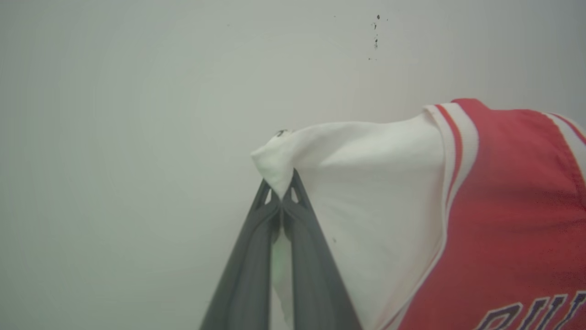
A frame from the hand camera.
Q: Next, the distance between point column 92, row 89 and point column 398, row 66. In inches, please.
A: approximately 19.1 in
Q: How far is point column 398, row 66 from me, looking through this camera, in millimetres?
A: approximately 388 mm
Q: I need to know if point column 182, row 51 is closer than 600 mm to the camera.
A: yes
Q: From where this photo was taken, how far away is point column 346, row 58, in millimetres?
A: approximately 374 mm
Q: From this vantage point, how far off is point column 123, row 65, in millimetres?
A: approximately 314 mm
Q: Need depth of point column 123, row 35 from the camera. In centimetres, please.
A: approximately 30.7 cm
